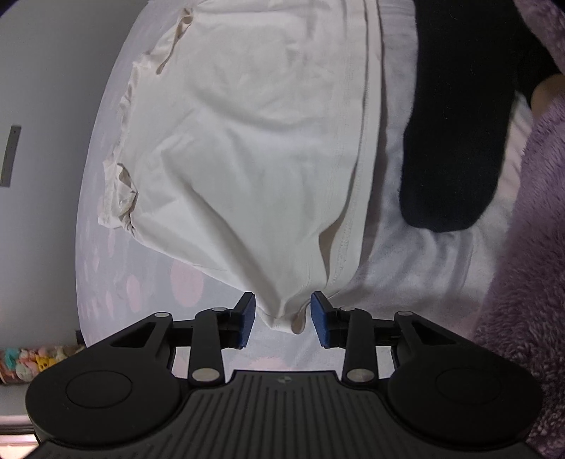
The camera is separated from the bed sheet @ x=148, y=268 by 35.5 cm.
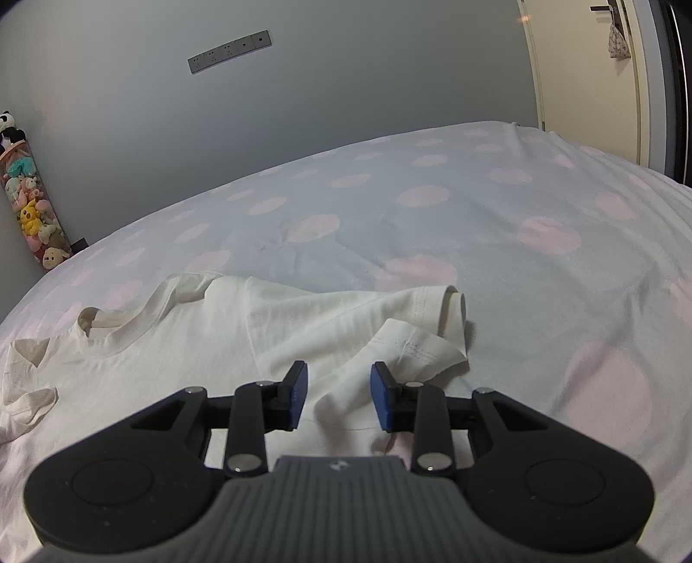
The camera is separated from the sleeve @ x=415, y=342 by 17.1 cm.
